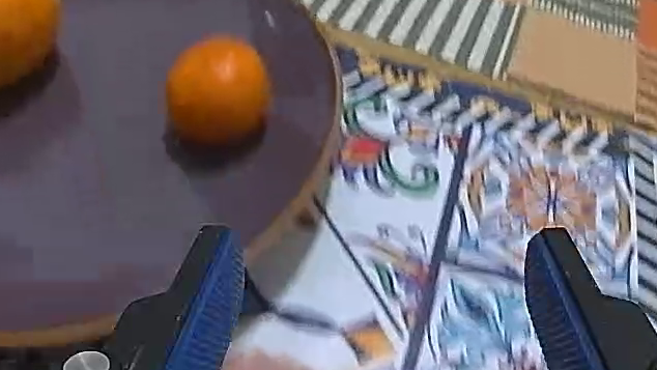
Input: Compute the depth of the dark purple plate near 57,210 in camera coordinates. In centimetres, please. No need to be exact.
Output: About 18 centimetres from the camera.
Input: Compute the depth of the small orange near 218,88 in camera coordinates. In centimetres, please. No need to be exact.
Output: About 19 centimetres from the camera.
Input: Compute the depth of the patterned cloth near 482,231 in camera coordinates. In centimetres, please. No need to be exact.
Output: About 21 centimetres from the camera.
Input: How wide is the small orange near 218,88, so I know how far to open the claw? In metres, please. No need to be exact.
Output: Somewhere near 0.03 metres.
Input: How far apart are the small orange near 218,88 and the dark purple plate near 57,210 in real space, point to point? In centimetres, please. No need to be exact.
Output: ~6 centimetres
